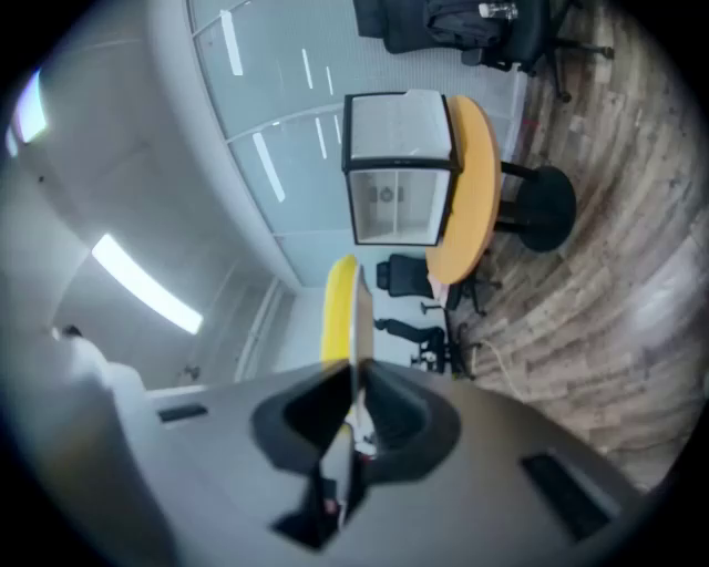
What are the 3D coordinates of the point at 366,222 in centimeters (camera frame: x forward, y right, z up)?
(97.2, 5.4, 35.2)

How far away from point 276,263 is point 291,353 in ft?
4.299

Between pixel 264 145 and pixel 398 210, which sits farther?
pixel 264 145

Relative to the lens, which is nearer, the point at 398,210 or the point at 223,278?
the point at 398,210

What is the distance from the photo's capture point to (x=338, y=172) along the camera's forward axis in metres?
1.180

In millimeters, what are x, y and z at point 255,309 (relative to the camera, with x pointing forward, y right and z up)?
(2708, -1832, -528)

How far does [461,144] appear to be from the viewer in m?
0.461

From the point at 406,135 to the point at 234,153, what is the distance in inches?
58.83

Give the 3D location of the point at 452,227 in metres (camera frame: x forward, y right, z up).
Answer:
(0.651, 0.415, 0.230)

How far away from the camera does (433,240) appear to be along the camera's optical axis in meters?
0.786

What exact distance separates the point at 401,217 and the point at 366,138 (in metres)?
0.481

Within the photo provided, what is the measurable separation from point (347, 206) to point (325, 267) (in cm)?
95.4

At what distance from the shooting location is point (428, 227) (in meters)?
0.862

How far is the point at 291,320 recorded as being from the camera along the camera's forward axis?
247.7 cm

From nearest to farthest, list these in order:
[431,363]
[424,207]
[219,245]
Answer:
[424,207]
[431,363]
[219,245]

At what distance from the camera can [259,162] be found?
1.132 meters

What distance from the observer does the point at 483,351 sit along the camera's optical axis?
130.9 centimetres

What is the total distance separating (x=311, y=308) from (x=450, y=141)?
8.331 ft

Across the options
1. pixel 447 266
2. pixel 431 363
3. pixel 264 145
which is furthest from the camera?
pixel 431 363

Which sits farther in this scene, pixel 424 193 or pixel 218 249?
pixel 218 249

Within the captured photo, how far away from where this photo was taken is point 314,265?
2.170m

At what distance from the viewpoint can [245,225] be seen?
1.711 m

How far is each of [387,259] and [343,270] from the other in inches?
70.86
